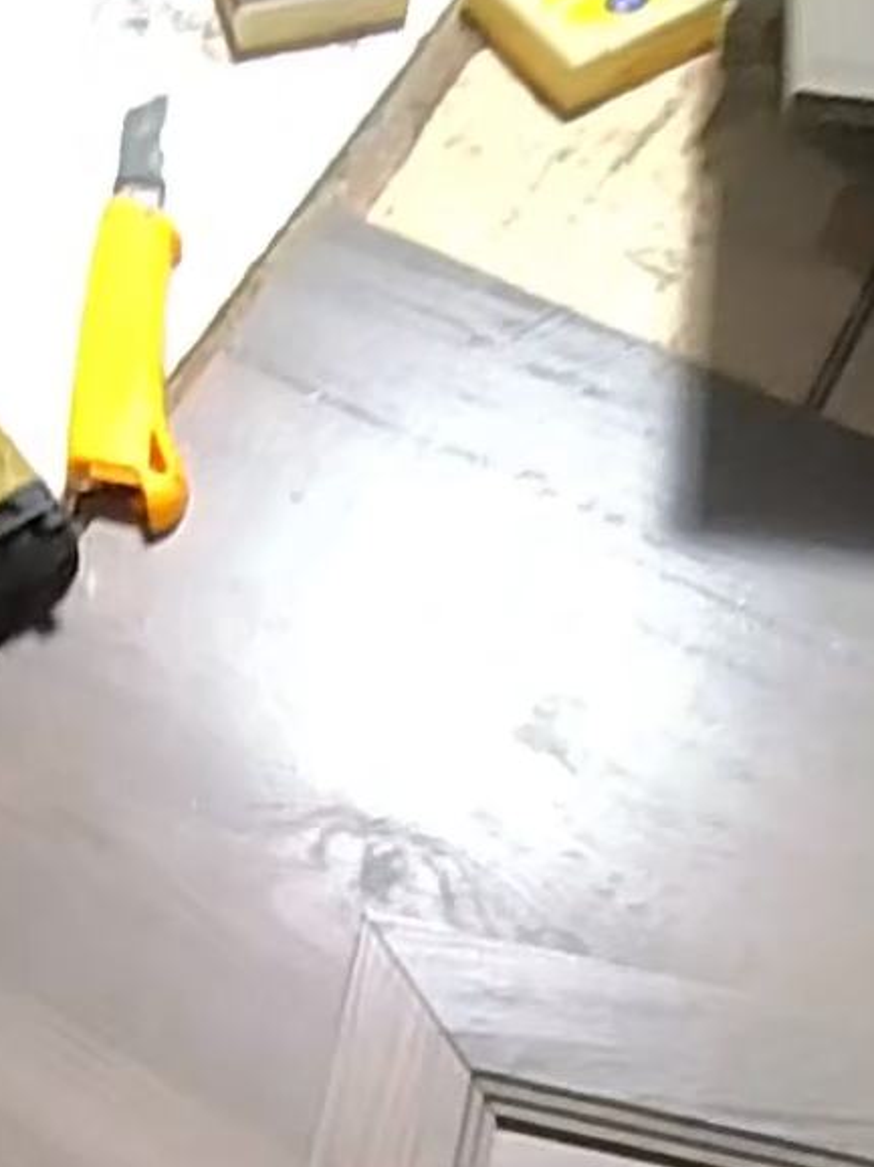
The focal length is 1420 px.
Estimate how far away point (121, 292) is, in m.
0.488
